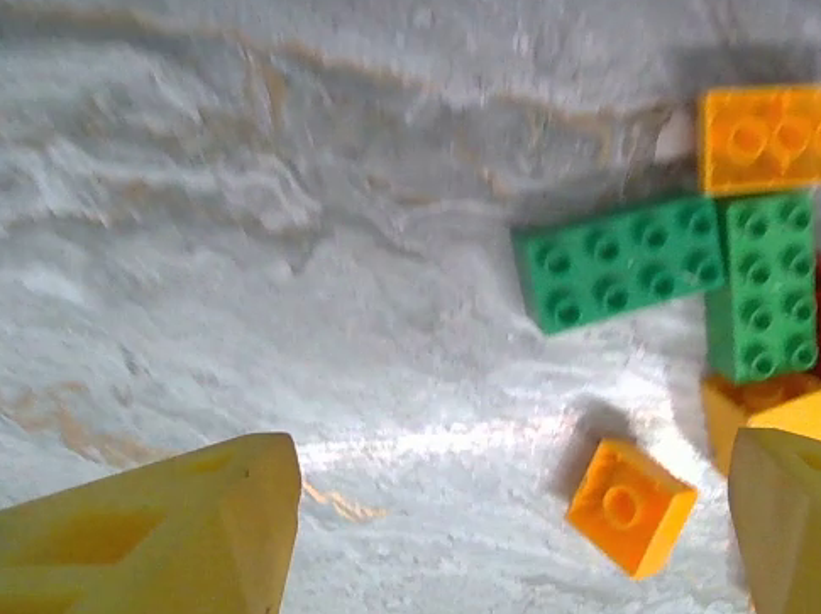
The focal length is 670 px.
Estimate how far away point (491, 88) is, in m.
0.211
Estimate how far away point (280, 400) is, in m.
0.211
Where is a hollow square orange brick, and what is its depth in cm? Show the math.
Location: (632, 506)
Edges: (584, 478), (674, 540)
Size in pixels = √((674 - 584)² + (540 - 478)²) = 109 px
True size ≈ 3.5 cm
Distance from the camera = focal length × true size / size in pixels = 670 × 3.5 / 109 = 21.5 cm
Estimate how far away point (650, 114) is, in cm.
22.5
